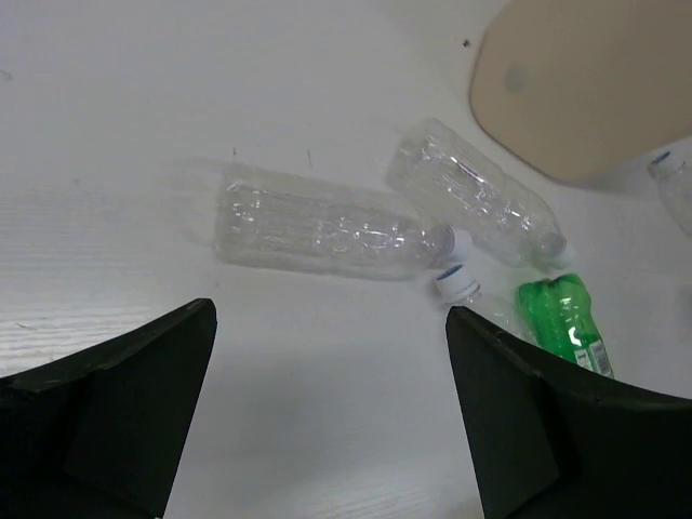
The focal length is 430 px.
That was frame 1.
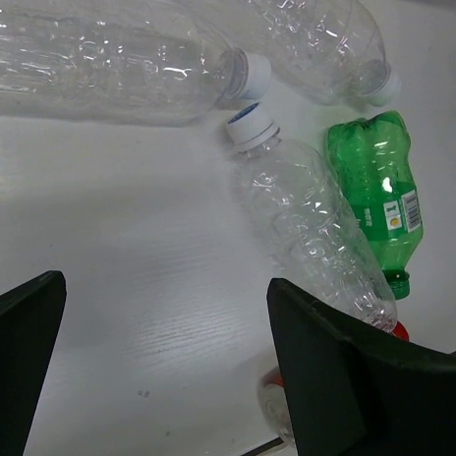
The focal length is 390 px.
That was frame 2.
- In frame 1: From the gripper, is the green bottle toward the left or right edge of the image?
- Right.
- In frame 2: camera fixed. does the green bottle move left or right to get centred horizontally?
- Left.
